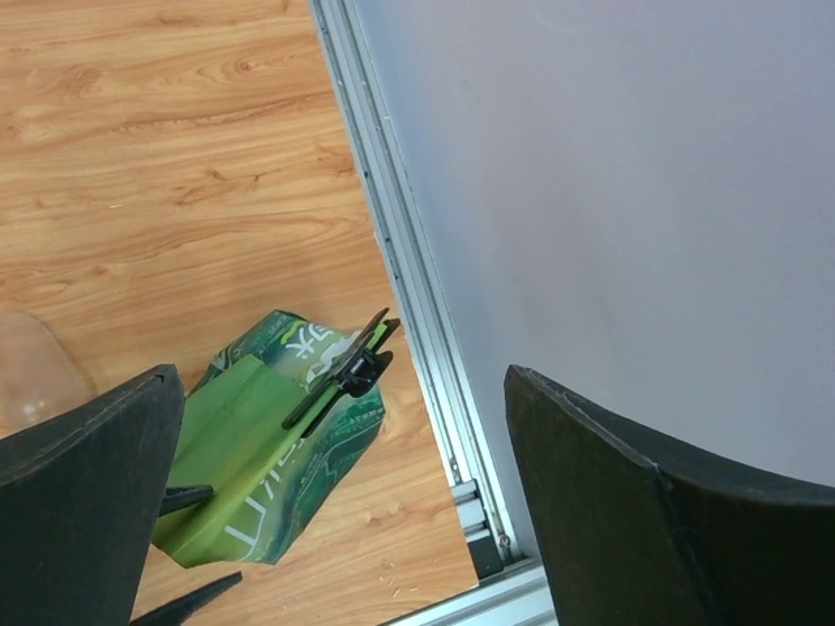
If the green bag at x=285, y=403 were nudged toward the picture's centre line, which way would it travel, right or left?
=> Right.
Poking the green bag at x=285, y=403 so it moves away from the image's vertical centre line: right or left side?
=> Right.
